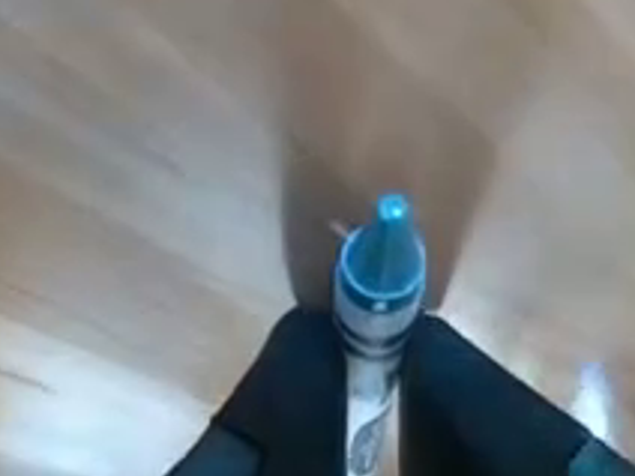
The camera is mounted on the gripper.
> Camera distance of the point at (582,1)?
2.6 in
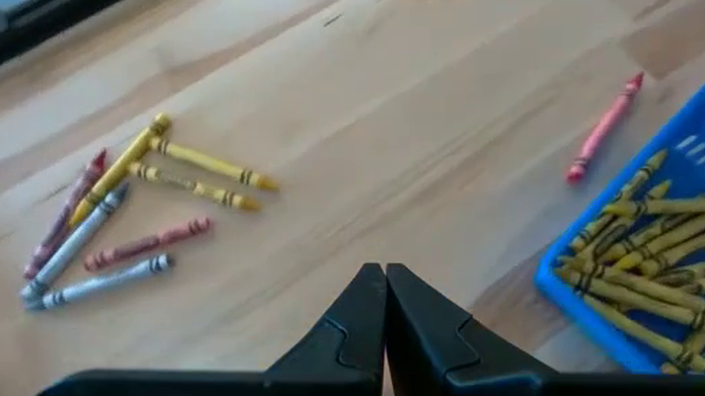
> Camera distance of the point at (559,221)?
10.7 in
